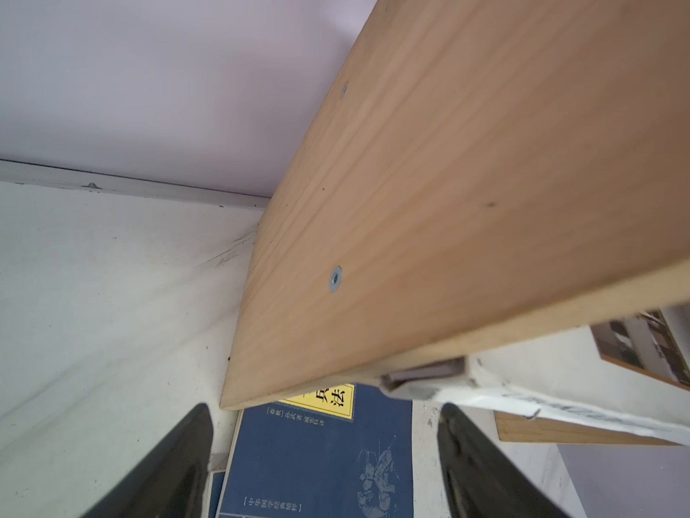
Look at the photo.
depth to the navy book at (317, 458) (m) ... 0.26
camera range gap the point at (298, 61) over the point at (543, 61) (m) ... 0.19
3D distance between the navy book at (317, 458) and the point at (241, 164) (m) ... 0.30
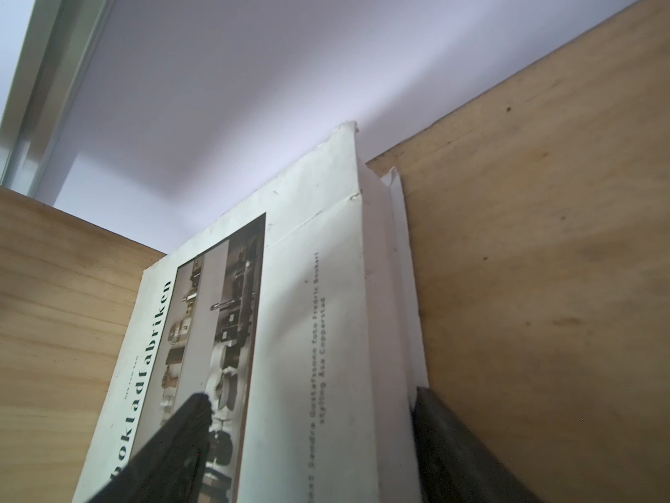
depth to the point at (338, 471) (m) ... 0.08
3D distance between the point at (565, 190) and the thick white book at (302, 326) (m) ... 0.10
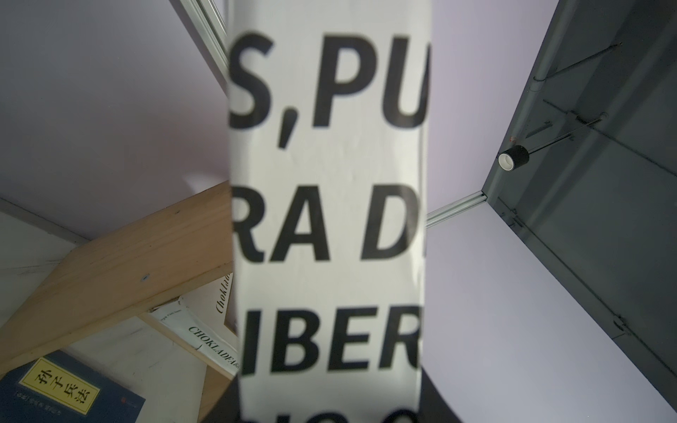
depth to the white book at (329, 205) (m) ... 0.05
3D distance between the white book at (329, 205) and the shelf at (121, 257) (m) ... 0.40
